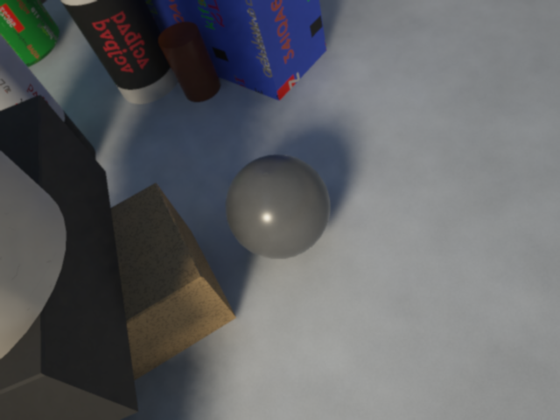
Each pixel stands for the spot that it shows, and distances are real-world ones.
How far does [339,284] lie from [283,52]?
166mm

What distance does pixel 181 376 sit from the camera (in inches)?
9.15

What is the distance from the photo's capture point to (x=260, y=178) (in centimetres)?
22.0

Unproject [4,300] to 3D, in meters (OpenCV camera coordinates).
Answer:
(-0.077, 0.025, 0.126)

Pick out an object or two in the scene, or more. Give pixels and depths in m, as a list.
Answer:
- ball (277, 206): 0.215 m

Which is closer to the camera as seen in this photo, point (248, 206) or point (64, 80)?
point (248, 206)

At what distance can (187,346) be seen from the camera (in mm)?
239

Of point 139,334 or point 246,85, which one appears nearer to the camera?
point 139,334

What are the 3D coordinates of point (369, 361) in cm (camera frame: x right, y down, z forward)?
(4.3, 7.3, 21.7)

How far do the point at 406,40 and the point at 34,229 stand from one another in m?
0.296

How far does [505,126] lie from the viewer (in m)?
0.276

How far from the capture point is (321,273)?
248 mm

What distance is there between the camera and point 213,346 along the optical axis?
0.780 feet

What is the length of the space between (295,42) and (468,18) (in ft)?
0.445

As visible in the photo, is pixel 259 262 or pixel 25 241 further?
pixel 259 262

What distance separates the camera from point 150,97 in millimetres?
359

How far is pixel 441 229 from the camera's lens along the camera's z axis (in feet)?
0.811

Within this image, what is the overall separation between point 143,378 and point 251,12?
0.219m
